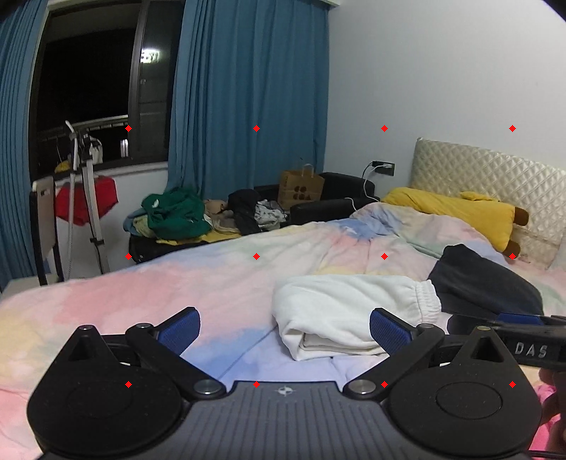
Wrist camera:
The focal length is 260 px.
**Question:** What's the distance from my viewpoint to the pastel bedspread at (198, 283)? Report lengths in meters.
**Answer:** 0.77 m

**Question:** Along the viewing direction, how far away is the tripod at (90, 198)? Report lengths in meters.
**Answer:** 1.10 m

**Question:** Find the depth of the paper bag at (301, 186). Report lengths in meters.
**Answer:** 2.04 m

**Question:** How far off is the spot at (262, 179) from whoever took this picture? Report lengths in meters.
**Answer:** 2.15 m

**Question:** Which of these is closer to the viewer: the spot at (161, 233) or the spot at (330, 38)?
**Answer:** the spot at (161, 233)

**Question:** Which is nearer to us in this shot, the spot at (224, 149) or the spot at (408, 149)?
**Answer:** the spot at (408, 149)

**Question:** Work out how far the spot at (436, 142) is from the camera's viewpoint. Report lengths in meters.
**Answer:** 1.40 m

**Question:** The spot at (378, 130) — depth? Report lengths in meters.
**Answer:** 1.79 m

